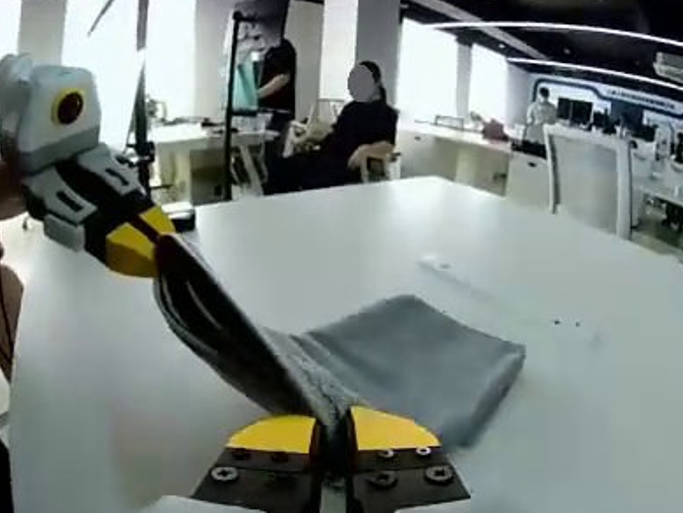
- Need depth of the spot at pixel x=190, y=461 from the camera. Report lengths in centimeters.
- 22.3 cm
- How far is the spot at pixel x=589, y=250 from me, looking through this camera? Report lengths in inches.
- 26.6 in
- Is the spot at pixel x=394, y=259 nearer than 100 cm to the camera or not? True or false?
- true
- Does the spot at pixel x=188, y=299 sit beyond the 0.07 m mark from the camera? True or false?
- true
